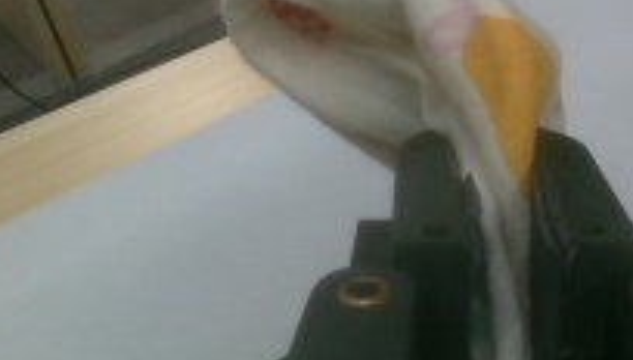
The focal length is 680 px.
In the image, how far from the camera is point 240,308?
0.31 metres

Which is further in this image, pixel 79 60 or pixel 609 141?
pixel 79 60

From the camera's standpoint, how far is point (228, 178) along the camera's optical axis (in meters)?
0.37

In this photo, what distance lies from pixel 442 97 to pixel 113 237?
0.28 meters

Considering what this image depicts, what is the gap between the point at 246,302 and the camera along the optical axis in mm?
316

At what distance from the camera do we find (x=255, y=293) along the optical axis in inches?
12.54

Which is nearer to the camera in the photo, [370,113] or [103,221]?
[370,113]

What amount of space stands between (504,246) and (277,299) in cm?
23.3

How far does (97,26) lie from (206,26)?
0.818ft

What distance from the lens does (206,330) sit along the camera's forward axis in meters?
0.31

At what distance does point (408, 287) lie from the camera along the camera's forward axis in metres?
0.07

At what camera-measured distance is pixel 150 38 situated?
161.7 cm

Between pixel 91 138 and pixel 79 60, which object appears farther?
pixel 79 60

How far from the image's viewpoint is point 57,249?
1.152ft

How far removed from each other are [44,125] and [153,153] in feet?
0.33

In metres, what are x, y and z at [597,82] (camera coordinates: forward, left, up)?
(0.394, -0.173, 0.060)

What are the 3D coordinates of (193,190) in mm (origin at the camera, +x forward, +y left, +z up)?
(367, 62, -5)

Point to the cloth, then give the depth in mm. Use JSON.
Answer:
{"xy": [386, 35], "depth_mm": 108}
